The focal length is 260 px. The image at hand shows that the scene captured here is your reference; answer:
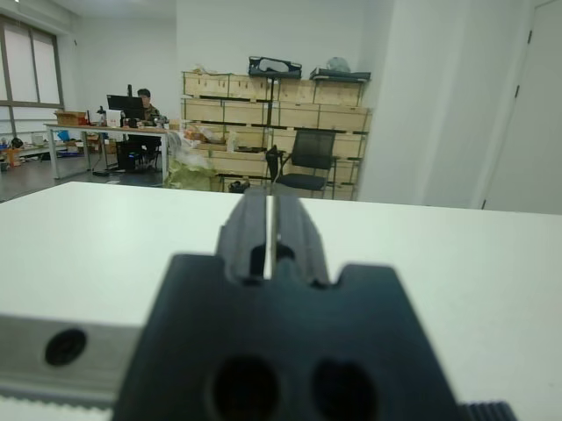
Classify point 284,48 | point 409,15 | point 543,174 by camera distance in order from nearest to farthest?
point 543,174 < point 409,15 < point 284,48

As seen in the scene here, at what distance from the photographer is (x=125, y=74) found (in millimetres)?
3711

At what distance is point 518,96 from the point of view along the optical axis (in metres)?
1.635

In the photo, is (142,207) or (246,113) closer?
(142,207)

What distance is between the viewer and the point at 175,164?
216.5 centimetres

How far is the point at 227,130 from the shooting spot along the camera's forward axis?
2.405 meters

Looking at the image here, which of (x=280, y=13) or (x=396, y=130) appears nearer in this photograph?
(x=396, y=130)

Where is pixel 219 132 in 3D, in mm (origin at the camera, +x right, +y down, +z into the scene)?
(-446, -740, 2410)

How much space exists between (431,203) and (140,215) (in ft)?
7.287

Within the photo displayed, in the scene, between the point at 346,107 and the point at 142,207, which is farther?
the point at 346,107

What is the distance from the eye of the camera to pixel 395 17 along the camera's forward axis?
1.815 m

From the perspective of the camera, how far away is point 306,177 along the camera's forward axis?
6.915 feet

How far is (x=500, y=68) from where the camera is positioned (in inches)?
67.75

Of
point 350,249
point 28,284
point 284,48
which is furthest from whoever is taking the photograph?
point 284,48

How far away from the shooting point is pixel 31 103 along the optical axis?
12.126ft

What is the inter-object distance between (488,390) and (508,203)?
6.495 ft

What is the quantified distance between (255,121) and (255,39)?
38.43 inches

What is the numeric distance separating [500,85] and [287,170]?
5.289 feet

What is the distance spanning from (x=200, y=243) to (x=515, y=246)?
20.04 inches

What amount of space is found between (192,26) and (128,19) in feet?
5.174

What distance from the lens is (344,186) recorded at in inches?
92.53

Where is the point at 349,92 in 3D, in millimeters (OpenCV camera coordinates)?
(726, -1073, 2316)

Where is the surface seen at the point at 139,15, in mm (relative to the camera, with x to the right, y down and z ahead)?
(-1730, -2651, 3430)
